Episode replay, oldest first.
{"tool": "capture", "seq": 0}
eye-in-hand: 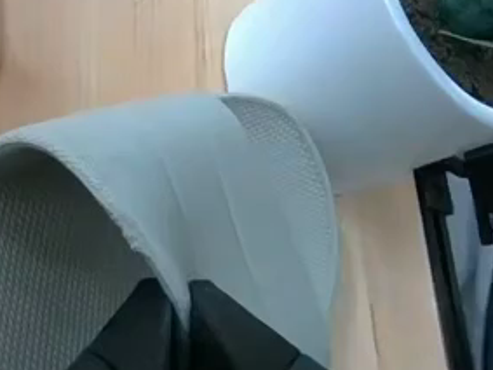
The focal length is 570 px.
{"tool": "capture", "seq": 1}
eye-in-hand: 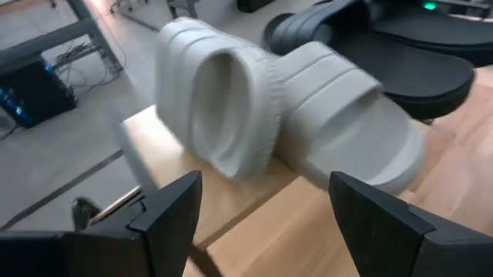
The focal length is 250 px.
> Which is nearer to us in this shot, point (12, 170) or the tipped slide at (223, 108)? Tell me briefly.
Going with the tipped slide at (223, 108).
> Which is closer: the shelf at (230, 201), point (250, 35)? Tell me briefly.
the shelf at (230, 201)
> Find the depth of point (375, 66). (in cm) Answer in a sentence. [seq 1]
It's roughly 25.4 cm from the lens.
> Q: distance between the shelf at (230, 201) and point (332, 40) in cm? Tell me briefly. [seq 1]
Around 21.9 cm.
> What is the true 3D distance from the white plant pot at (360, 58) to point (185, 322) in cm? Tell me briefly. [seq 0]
12.8 cm or so.
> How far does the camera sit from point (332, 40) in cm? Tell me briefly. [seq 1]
Somewhere near 28.9 cm.
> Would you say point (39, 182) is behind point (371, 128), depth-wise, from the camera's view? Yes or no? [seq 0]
No.
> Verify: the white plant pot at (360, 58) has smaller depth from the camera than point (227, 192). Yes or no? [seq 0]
No.
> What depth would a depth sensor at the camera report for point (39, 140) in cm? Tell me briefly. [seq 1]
Looks like 208.0 cm.
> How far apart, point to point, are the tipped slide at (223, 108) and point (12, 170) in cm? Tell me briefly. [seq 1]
Close to 246.0 cm.
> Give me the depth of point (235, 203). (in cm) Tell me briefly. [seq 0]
16.0 cm, roughly.
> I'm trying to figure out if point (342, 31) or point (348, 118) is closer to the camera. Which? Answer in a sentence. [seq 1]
It's point (348, 118).
